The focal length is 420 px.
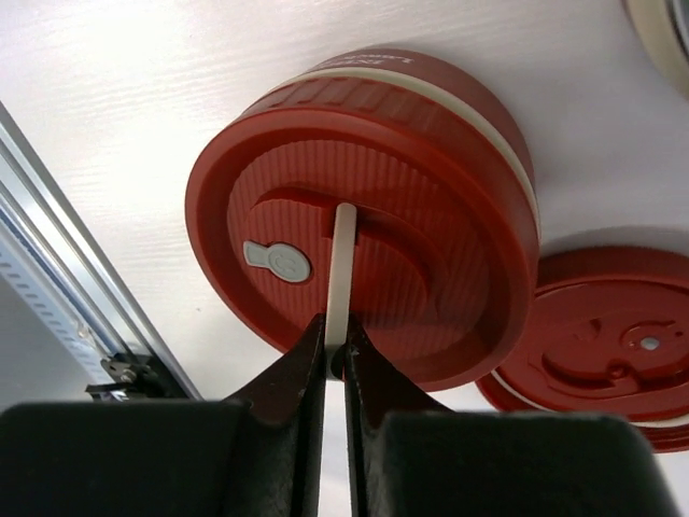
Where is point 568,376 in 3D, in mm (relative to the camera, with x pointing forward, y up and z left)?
(210, -57, -113)

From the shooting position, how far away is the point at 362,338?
115 millimetres

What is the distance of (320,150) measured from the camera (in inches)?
4.51

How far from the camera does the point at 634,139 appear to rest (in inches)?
5.51

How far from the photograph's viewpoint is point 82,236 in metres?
0.284

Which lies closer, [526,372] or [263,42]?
[263,42]

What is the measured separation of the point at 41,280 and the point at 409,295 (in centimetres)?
33.4

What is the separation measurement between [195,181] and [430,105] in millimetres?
76

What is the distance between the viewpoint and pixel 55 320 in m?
0.373

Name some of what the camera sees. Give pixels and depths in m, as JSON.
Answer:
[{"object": "lid", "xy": [361, 204], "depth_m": 0.121}]

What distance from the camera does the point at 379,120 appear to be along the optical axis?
0.332 ft

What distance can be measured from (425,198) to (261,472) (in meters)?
0.088

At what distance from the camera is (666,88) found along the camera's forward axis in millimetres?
129

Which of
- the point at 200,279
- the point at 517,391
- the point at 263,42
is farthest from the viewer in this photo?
the point at 200,279

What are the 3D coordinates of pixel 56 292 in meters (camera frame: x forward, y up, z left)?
(0.340, -0.025, 0.234)

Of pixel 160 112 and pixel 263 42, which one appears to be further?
pixel 160 112

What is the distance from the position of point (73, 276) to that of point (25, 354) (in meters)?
0.196

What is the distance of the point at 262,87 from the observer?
0.174 m
